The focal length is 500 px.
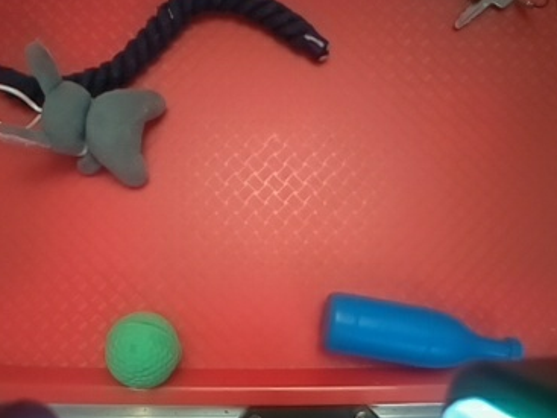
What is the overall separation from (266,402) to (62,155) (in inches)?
7.39

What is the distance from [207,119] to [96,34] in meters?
0.090

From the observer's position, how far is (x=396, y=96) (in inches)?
12.44

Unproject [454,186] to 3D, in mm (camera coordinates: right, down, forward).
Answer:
(106, -14, 307)

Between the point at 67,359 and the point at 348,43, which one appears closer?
the point at 67,359

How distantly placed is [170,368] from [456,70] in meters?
0.248

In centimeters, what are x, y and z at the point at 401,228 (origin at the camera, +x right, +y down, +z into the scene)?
(7.3, 1.1, 30.0)

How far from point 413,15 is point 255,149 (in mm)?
134

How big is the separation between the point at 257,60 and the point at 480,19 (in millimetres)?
147

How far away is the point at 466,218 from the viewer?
0.995ft

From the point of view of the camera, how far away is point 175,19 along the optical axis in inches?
11.94

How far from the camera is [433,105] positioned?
316 millimetres

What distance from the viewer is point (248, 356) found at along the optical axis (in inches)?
11.06

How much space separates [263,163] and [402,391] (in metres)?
0.153

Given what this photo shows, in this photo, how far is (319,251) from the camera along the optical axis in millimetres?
295

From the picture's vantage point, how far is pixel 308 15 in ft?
1.062

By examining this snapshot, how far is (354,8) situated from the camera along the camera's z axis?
0.326m

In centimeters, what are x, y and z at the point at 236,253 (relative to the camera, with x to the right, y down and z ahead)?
(-2.5, 2.5, 29.2)

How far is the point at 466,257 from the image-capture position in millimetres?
298
